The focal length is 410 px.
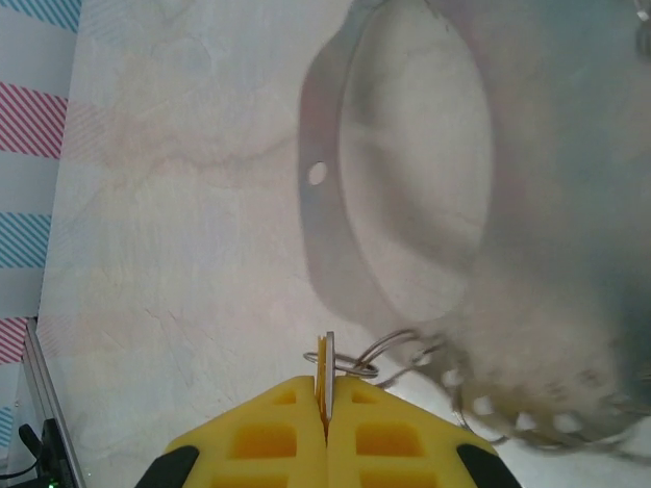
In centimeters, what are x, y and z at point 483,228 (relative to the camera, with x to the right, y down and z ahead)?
(5.1, -0.5, 13.1)

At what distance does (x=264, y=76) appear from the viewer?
218mm

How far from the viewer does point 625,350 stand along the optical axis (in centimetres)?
10.4

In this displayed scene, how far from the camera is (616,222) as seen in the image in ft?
0.351

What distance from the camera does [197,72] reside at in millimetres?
270

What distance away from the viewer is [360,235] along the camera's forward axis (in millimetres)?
166

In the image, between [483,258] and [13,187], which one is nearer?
[483,258]

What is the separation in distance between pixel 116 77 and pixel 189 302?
0.254 m

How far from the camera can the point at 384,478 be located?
0.058 m

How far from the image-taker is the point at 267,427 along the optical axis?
0.232ft

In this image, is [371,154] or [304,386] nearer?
[304,386]

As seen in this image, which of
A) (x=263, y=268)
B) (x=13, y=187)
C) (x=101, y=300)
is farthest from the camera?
(x=13, y=187)

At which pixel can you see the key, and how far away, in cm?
(326,360), 8.5 cm

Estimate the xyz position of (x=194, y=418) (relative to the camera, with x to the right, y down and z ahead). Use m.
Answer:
(-0.082, 0.109, 0.253)

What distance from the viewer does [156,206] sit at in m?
0.306

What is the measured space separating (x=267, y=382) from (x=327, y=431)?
0.144m

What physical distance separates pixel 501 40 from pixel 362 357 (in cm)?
12.2

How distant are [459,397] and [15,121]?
0.643 metres
